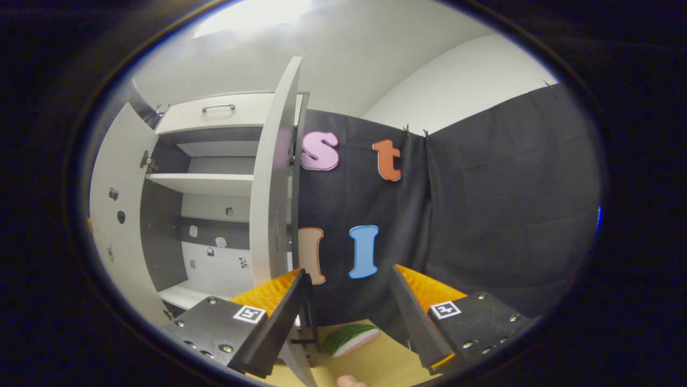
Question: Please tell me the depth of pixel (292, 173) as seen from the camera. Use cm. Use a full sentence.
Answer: In this image, the depth of pixel (292, 173) is roughly 37.3 centimeters.

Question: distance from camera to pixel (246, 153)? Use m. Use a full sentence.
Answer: From the lens, pixel (246, 153) is about 0.556 meters away.

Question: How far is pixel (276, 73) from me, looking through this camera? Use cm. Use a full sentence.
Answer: The camera sees pixel (276, 73) at a depth of 123.5 centimeters.

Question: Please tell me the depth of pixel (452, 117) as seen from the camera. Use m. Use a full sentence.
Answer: In this image, the depth of pixel (452, 117) is roughly 0.939 meters.

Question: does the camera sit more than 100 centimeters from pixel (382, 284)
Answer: no

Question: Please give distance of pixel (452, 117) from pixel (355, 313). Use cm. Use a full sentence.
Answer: The Euclidean distance from pixel (452, 117) to pixel (355, 313) measures 156.5 centimeters.

